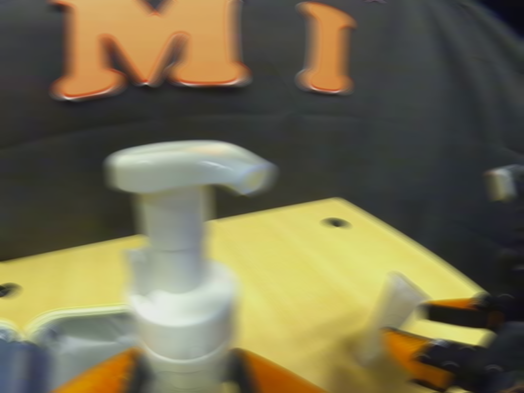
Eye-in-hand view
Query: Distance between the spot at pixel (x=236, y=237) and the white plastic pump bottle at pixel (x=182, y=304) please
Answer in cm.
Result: Roughly 57.3 cm.
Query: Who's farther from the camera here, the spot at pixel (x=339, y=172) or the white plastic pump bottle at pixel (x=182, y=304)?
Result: The spot at pixel (x=339, y=172).
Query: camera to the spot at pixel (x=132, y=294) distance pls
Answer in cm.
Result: Roughly 8.7 cm.
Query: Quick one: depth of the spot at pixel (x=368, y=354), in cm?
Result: Roughly 31.4 cm.
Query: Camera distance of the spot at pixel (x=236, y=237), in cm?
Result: Roughly 65.5 cm.
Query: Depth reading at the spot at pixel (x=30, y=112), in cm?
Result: Roughly 36.1 cm.
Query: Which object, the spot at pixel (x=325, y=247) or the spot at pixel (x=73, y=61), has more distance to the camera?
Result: The spot at pixel (x=325, y=247).
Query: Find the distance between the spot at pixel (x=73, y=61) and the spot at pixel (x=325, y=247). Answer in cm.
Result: Roughly 69.2 cm.
